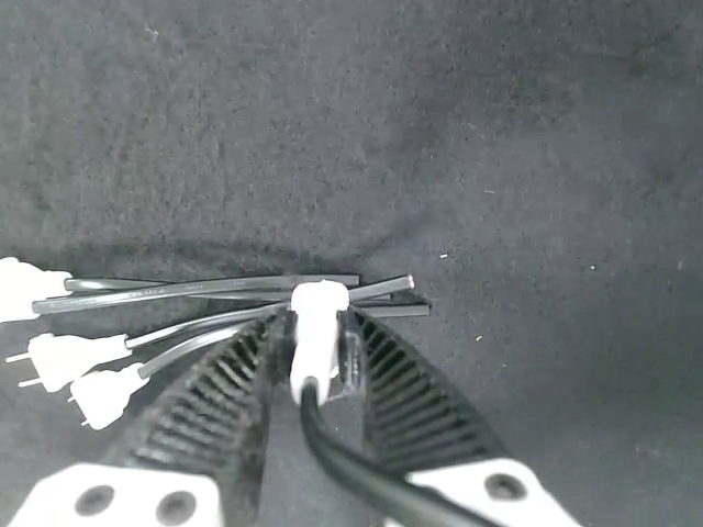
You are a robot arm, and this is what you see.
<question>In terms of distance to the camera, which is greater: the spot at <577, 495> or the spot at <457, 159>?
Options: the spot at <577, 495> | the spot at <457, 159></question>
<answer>the spot at <577, 495></answer>
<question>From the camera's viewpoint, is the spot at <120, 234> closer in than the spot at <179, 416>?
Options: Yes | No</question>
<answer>No</answer>
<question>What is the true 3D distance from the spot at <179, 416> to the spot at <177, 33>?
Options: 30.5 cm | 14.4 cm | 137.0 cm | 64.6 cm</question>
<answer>14.4 cm</answer>
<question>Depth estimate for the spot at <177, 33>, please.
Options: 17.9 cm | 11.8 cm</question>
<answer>17.9 cm</answer>
